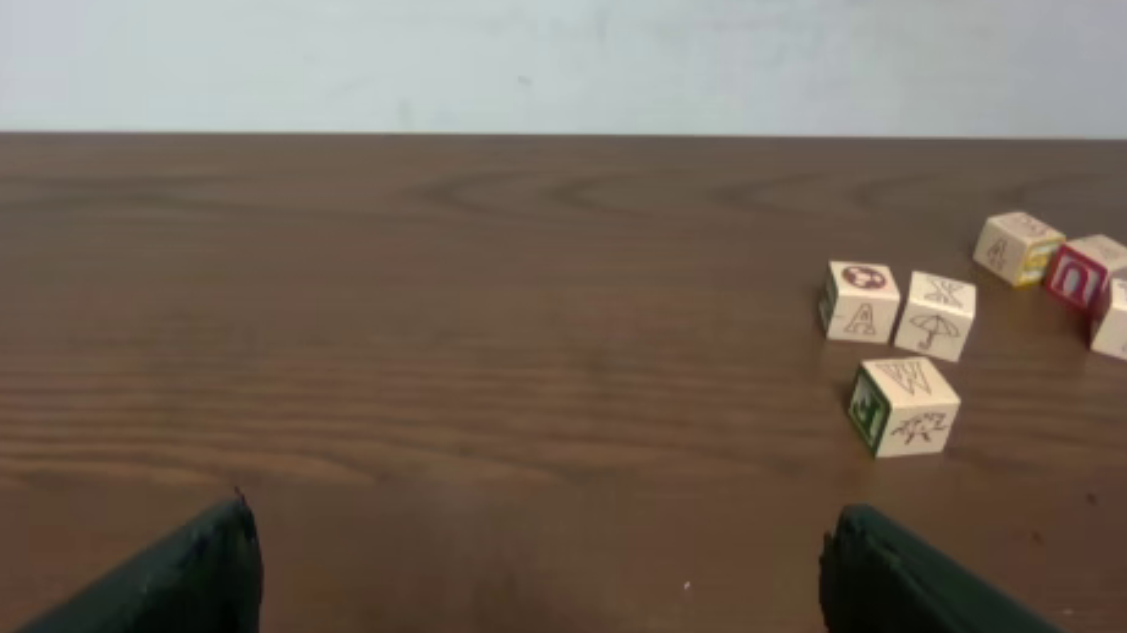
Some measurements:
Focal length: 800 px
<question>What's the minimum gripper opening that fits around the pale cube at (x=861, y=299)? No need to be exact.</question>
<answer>0.04 meters</answer>
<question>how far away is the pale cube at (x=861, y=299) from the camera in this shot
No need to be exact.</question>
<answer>0.38 meters</answer>
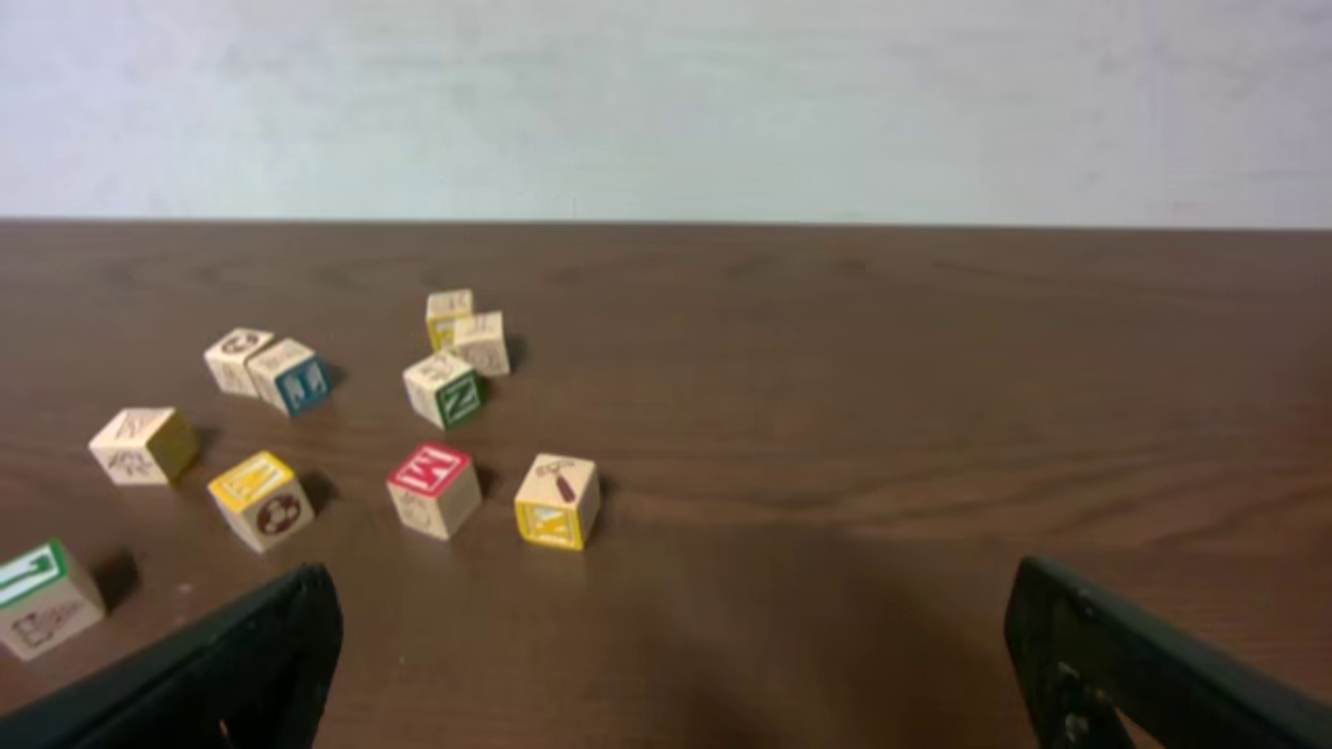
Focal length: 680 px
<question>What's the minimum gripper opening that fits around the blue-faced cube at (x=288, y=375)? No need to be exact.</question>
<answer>0.04 meters</answer>
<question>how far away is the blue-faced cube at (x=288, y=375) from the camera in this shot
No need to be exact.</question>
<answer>0.39 meters</answer>
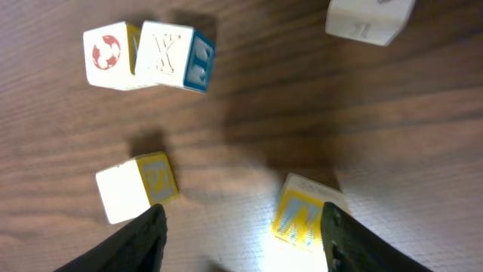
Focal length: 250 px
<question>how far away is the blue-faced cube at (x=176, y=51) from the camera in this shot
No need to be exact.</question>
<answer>0.12 meters</answer>
